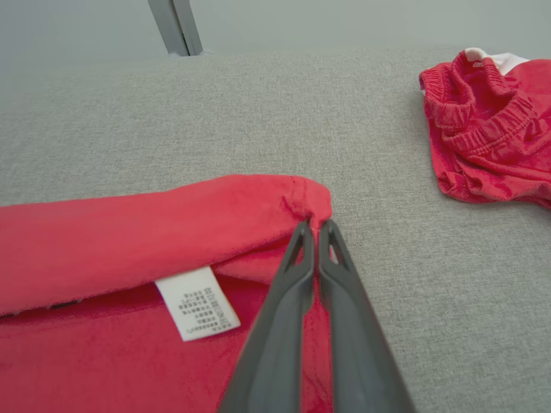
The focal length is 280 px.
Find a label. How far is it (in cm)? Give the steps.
Position in the image: (196, 303)
Edges: (183, 273), (213, 334)
Size in pixels = √((213 - 183)² + (334 - 273)²) = 68 px
Physical size ≈ 2.8 cm
Depth = focal length · physical size / size in pixels = 280 · 2.8 / 68 = 11.5 cm
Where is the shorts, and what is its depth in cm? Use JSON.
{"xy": [540, 143], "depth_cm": 17.5}
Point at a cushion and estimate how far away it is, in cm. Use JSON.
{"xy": [167, 115], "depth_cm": 24.6}
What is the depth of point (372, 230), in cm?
17.9
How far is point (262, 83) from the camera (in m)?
0.281
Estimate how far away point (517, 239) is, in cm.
17.9
